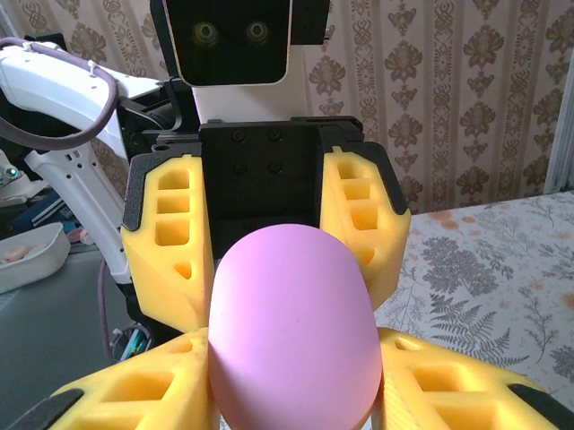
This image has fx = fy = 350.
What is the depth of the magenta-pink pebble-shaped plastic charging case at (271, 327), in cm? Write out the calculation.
Real size ≈ 4.0 cm
Endpoints: (209, 327), (376, 327)
Size in pixels = 376 − 209 = 167 px
Depth = focal length × real size / size in pixels = 350 × 4.0 / 167 = 8.4 cm
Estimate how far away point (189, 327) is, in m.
0.102
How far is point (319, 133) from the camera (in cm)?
15.0
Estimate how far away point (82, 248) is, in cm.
87.2
